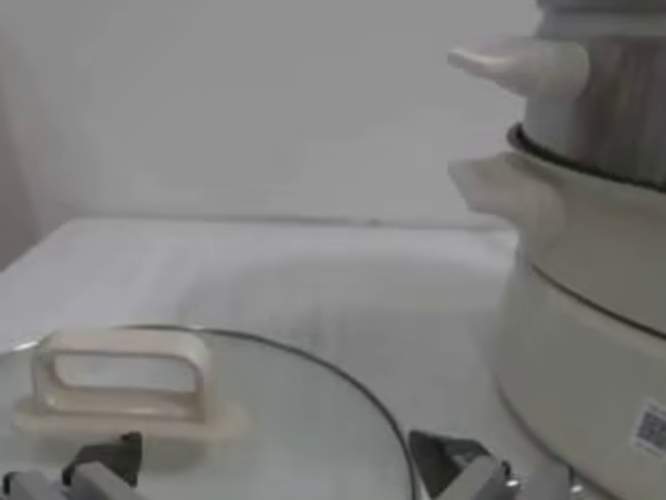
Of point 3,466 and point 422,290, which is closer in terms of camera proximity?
point 3,466

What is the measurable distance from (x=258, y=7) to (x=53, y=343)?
1.493 ft

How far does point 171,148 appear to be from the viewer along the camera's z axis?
0.697 metres

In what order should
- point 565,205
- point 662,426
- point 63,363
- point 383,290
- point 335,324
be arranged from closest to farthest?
point 662,426 < point 565,205 < point 63,363 < point 335,324 < point 383,290

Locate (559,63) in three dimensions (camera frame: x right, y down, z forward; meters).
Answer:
(0.094, -0.078, 0.301)

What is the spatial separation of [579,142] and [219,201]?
0.468 meters

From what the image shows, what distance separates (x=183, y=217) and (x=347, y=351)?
33.3cm

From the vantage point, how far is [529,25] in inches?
25.94

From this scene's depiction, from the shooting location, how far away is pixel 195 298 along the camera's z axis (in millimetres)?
522

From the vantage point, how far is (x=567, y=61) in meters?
0.300

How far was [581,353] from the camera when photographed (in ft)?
1.046

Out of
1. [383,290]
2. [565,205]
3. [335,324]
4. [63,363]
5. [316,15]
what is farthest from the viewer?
[316,15]

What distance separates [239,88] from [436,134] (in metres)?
0.203

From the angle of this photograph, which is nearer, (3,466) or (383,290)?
(3,466)

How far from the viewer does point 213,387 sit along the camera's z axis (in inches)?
12.17

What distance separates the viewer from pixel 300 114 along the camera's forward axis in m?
0.687

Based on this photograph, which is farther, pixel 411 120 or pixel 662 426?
pixel 411 120

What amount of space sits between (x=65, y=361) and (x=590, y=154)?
11.27 inches

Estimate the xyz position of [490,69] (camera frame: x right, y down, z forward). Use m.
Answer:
(0.069, -0.080, 0.313)

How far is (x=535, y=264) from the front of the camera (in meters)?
0.352

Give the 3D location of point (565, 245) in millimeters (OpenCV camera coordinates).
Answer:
(105, -1, 323)

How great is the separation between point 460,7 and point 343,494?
0.497m

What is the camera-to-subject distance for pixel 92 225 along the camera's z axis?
2.250 ft
